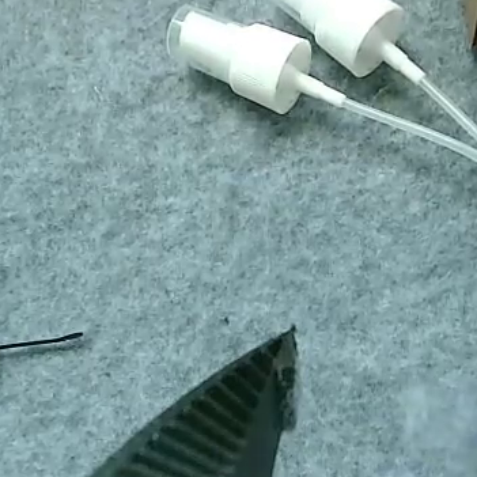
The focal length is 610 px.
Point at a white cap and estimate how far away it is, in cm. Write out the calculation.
Location: (261, 60)
Opposite edges: (241, 94), (271, 29)
Span in the image = sqrt((271 - 241)^2 + (94 - 29)^2) = 72 px
Real span ≈ 2.1 cm
Distance = focal length * real span / span in the image = 610 * 2.1 / 72 = 17.8 cm
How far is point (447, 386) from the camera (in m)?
0.180
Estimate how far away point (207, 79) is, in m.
0.201
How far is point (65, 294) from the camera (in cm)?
20.2
